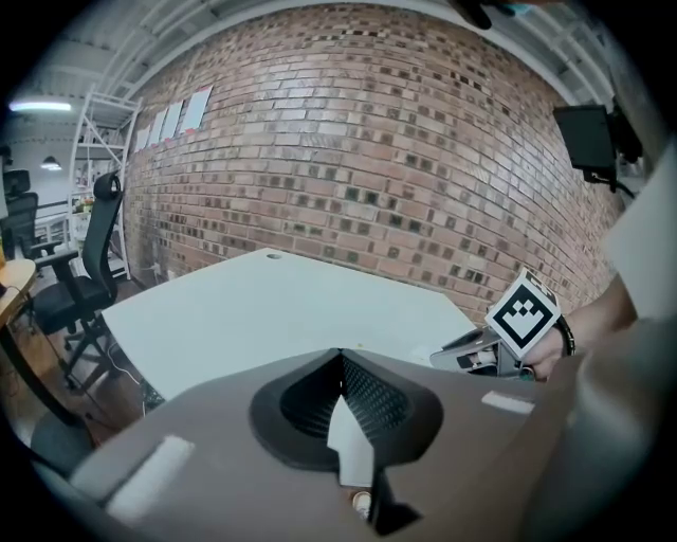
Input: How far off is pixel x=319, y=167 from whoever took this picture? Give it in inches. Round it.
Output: The depth is 22 in.
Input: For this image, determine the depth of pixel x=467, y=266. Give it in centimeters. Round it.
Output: Depth: 57 cm.
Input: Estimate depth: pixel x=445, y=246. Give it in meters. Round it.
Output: Maybe 0.57 m.
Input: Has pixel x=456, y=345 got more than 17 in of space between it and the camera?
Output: No
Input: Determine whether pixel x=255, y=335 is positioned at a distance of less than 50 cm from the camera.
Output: Yes
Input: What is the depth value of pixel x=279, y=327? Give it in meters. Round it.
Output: 0.25 m, roughly.
